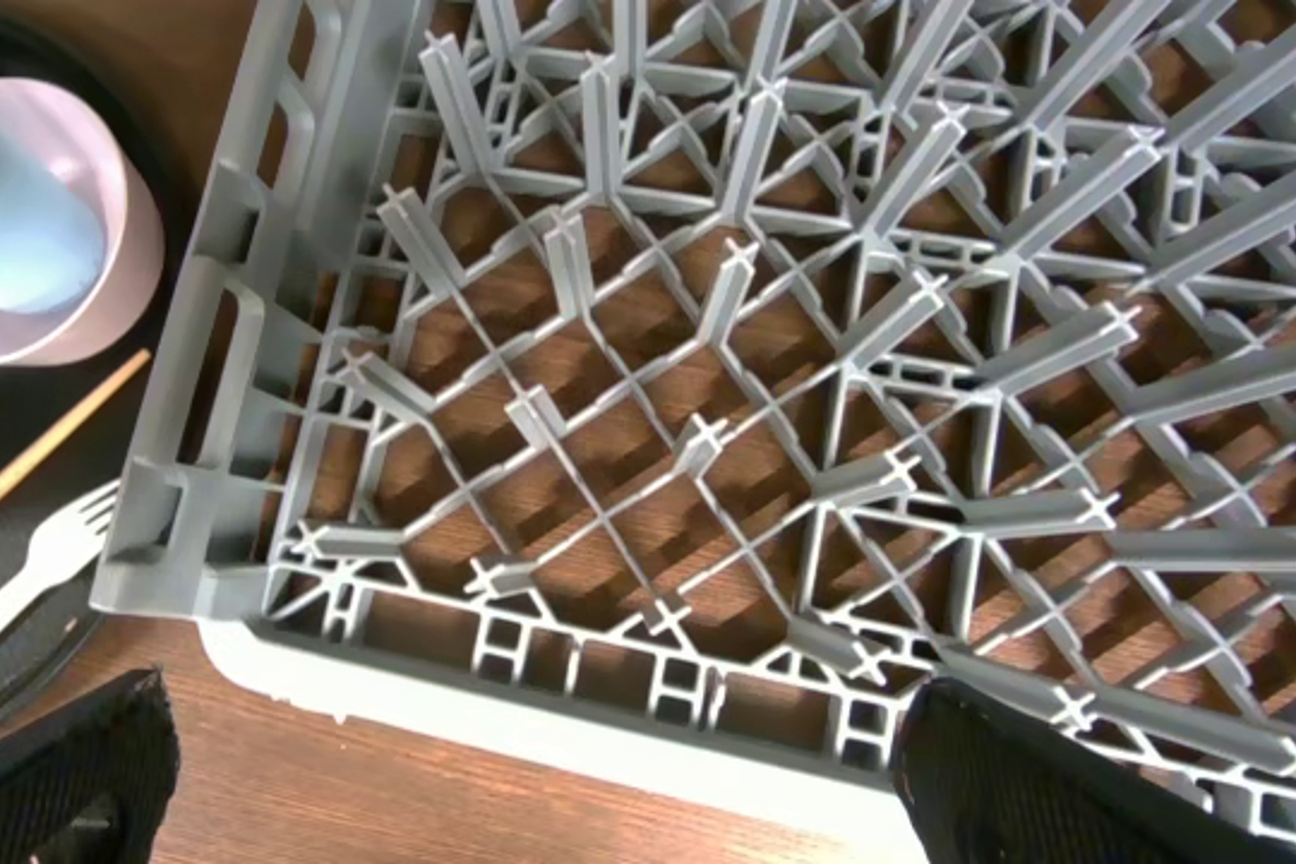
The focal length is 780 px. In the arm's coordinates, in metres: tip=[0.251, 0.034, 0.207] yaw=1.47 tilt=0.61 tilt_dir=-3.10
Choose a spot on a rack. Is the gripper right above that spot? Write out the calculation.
Rack: pixel (740, 361)
Going straight down, the gripper lands at: (597, 615)
Offset right in the picture ≈ 0.059 m
Offset up in the picture ≈ 0.102 m
Picture right, in the arm's axes = (cos(yaw), sin(yaw)) = (cos(1.47), sin(1.47)) = (0.101, 0.995)
Picture up, in the arm's axes = (-sin(yaw), cos(yaw)) = (-0.995, 0.101)
Move = offset right · picture right + offset up · picture up = 0.059 · (0.101, 0.995) + 0.102 · (-0.995, 0.101) = (-0.096, 0.069) m
Goal = tip + move = (0.251, 0.034) + (-0.096, 0.069) = (0.155, 0.103) m
Length of the move = √((-0.096)² + 0.069²) = 0.118 m
Lined up (within 0.02 m)? 0.118 ≥ 0.02, so no
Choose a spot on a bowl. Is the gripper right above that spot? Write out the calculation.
Bowl: pixel (133, 270)
Going straight down, the gripper lands at: (597, 615)
Offset right in the picture ≈ -0.195 m
Offset up in the picture ≈ 0.142 m
Picture right, in the arm's axes = (cos(yaw), sin(yaw)) = (cos(1.47), sin(1.47)) = (0.101, 0.995)
Picture up, in the arm's axes = (-sin(yaw), cos(yaw)) = (-0.995, 0.101)
Move = offset right · picture right + offset up · picture up = -0.195 · (0.101, 0.995) + 0.142 · (-0.995, 0.101) = (-0.161, -0.180) m
Goal = tip + move = (0.251, 0.034) + (-0.161, -0.180) = (0.090, -0.146) m
Length of the move = √((-0.161)² + (-0.180)²) = 0.241 m
Lined up (within 0.02 m)? 0.241 ≥ 0.02, so no
